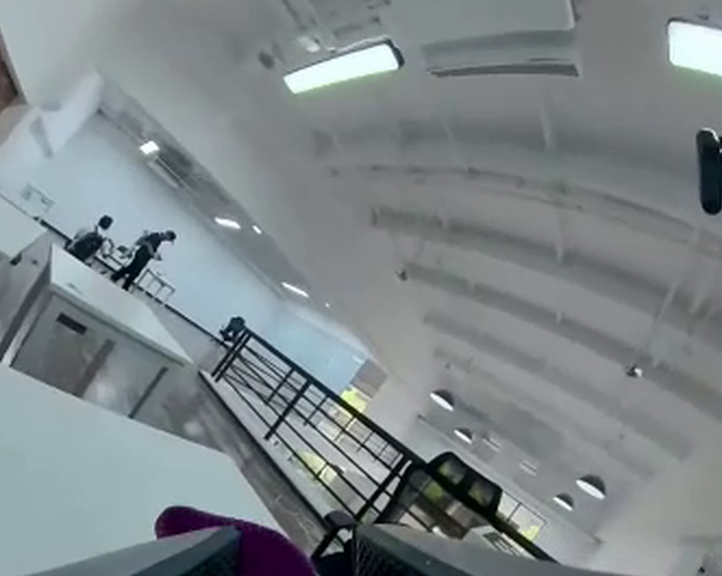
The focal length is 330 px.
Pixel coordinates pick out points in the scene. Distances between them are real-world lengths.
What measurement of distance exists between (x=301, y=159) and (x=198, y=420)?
3300 millimetres

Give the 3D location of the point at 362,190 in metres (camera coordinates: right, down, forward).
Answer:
(0.035, -1.378, 4.769)

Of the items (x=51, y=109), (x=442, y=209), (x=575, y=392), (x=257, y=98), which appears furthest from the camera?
(x=575, y=392)

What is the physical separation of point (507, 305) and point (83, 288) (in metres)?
5.038

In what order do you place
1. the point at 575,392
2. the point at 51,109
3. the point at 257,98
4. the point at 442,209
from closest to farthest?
the point at 51,109 < the point at 257,98 < the point at 442,209 < the point at 575,392

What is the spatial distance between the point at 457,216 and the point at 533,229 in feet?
3.090

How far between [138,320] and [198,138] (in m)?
2.832

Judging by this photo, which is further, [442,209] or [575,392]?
[575,392]

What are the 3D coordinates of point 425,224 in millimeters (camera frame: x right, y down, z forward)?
(866, -857, 4620)

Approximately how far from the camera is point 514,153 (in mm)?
2752

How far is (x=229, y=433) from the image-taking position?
9.370ft

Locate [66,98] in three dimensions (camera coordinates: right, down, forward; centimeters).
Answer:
(-256.7, -198.7, 227.2)

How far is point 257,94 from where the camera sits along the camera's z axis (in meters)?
3.494

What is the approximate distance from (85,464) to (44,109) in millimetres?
3666

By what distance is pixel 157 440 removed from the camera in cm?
44.5

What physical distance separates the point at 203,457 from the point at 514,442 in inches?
251.49

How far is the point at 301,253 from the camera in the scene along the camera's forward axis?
4456 mm

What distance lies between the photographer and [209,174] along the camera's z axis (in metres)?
3.408

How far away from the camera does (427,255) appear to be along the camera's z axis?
528.4cm

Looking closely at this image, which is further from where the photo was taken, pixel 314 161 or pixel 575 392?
pixel 575 392

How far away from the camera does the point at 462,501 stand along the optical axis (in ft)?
4.008

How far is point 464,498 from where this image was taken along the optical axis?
1.225 meters

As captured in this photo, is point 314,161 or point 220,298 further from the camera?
point 220,298
